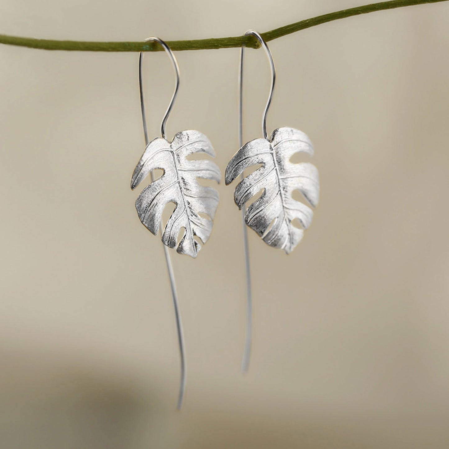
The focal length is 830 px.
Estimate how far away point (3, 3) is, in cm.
13.2
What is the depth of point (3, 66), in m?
0.137
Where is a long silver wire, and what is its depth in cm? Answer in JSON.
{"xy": [152, 177], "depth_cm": 11.0}
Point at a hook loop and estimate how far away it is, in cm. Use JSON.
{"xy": [273, 80], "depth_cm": 10.3}
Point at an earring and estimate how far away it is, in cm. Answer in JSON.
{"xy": [177, 193], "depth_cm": 10.1}
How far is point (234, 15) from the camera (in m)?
0.147
